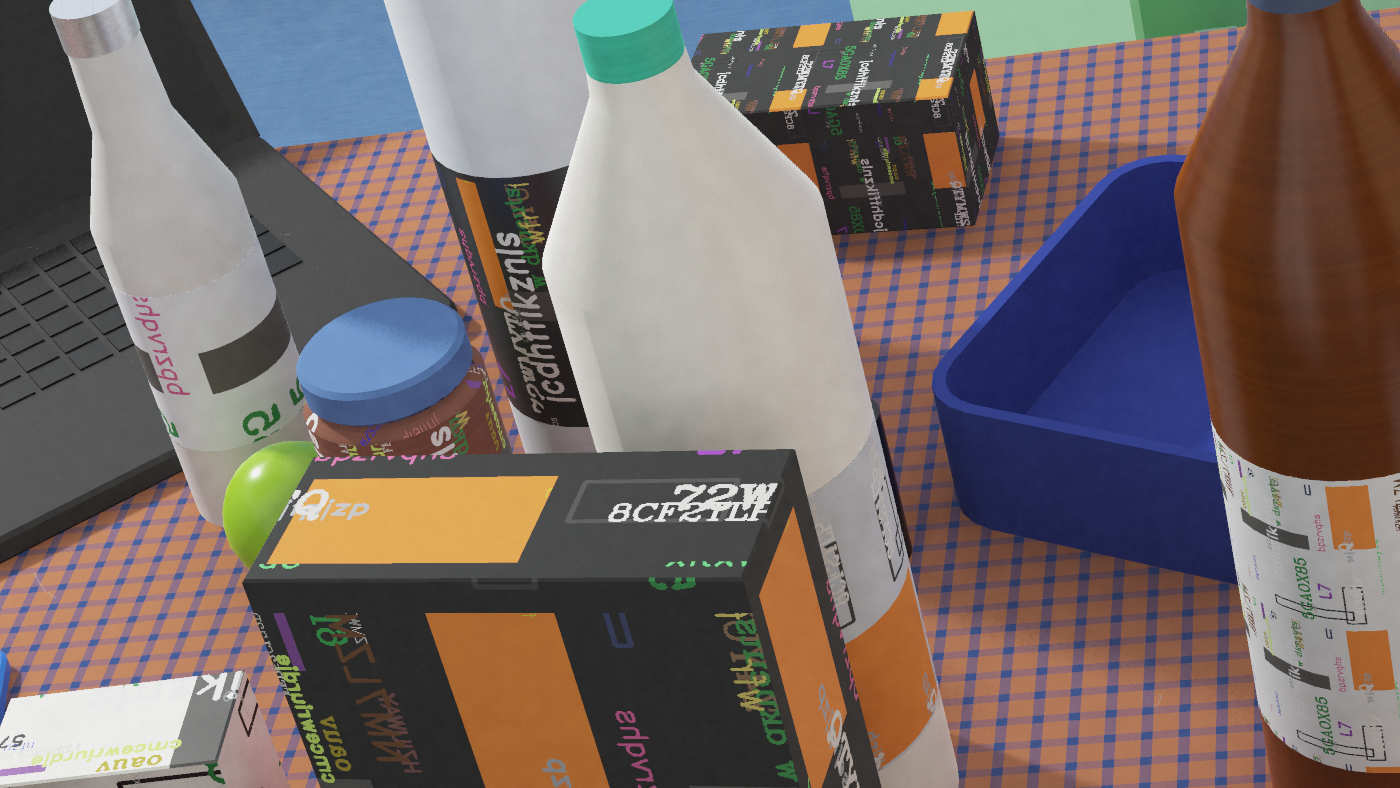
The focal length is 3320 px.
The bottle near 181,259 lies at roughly 4.2 feet from the camera.
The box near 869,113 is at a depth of 4.6 feet.
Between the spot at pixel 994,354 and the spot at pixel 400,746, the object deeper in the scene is the spot at pixel 994,354.
